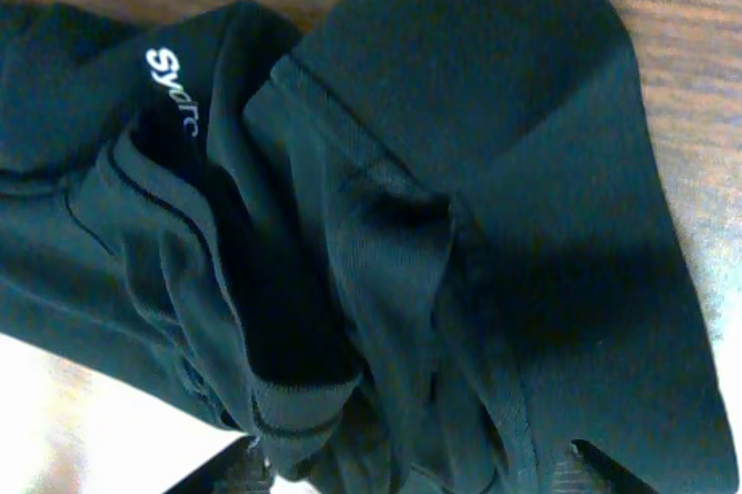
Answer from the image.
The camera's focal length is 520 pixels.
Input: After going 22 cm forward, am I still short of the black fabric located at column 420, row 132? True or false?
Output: False
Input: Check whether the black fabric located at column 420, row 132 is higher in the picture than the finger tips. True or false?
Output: True
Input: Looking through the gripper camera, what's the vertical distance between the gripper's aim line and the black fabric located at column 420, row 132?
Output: 4.5 cm up
